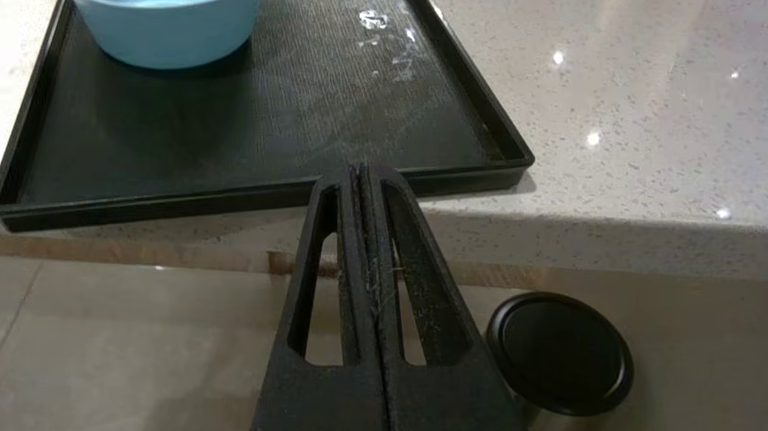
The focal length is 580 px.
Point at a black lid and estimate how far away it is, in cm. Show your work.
Location: (561, 351)
Edge pixels: (487, 328), (633, 380)
Apparent size = √((633 − 487)² + (380 − 328)²) = 155 px
Real size ≈ 21.0 cm
Depth = focal length × real size / apparent size = 580 × 21.0 / 155 = 78.6 cm
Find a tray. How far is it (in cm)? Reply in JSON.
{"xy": [274, 122], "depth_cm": 30.9}
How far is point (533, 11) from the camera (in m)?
0.411
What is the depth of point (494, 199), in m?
0.274
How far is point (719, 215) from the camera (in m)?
0.270
